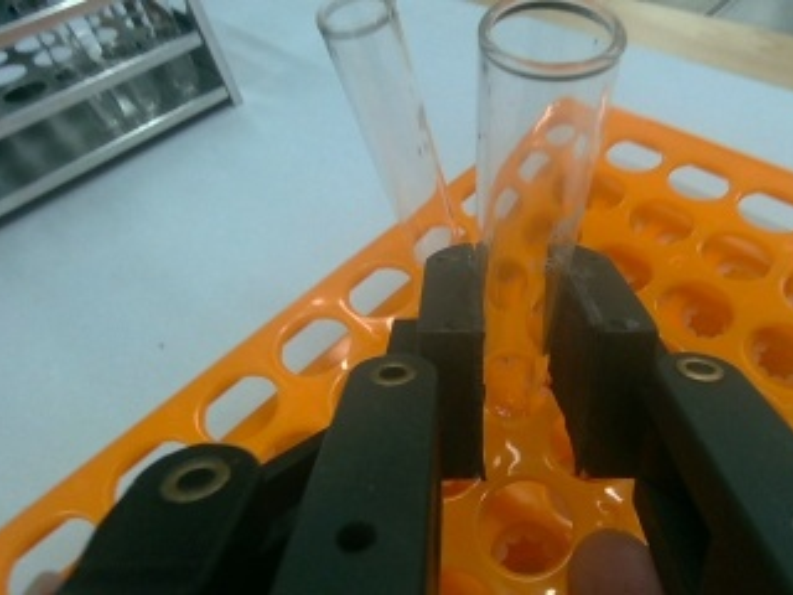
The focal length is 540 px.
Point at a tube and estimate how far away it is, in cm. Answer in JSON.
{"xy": [360, 28], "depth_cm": 9.7}
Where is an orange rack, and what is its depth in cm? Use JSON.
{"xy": [776, 268], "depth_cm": 13.9}
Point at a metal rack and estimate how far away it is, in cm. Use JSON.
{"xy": [83, 73], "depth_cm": 24.8}
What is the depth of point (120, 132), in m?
0.268
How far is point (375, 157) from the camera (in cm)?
12.5
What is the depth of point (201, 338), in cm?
20.1
